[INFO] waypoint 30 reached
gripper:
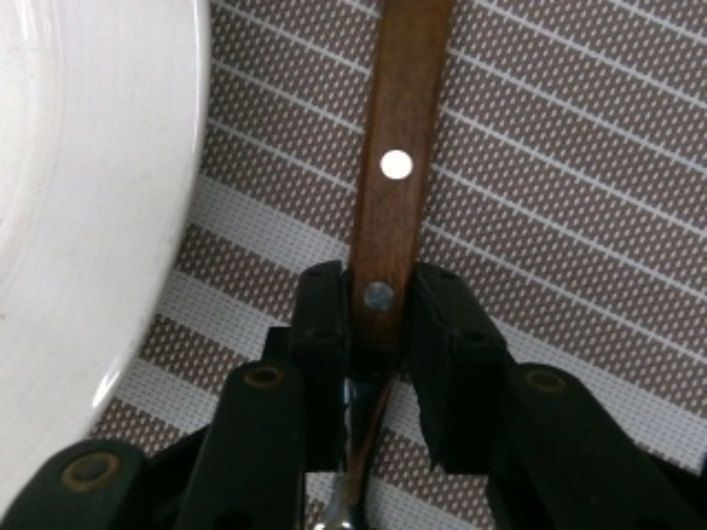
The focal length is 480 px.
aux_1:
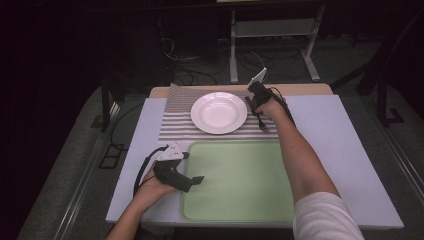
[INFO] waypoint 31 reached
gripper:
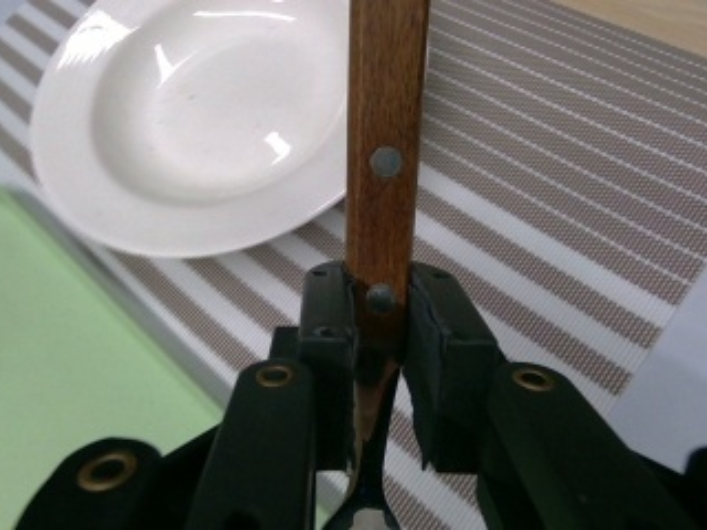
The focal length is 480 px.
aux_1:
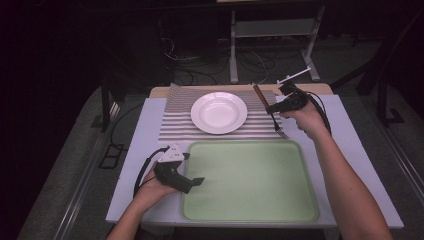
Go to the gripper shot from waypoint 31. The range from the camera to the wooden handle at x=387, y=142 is 8.4 centimeters.
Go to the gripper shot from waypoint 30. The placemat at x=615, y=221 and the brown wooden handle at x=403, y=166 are 5.8 centimeters apart.
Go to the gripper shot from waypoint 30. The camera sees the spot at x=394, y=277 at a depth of 9.1 centimeters.
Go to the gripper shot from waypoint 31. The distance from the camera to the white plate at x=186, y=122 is 26.8 centimeters.
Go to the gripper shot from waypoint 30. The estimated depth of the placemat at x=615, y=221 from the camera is 11.5 centimeters.
